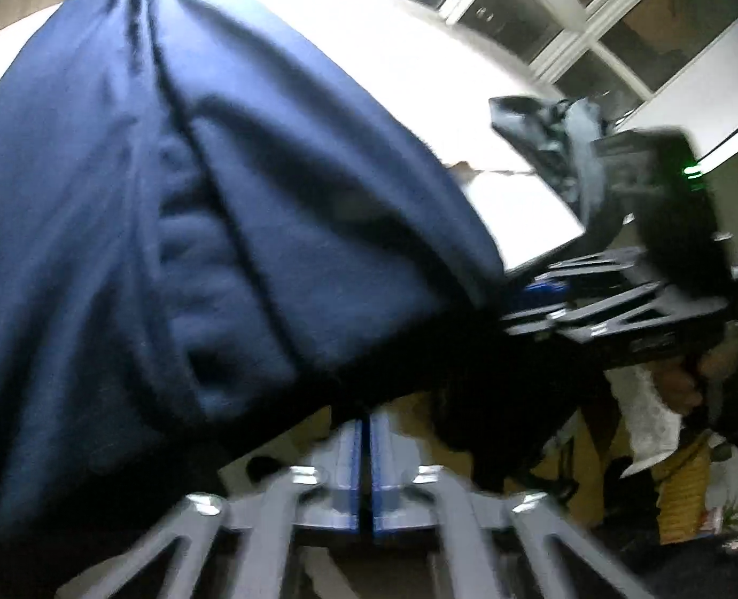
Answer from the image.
[INFO] the dark grey garment @ 548,138 depth: 0.274 m
[INFO] farther from viewpoint the surface at 413,468 vs the surface at 535,242: the surface at 535,242
[INFO] d(the dark grey garment @ 548,138, the surface at 447,501): 0.345 m
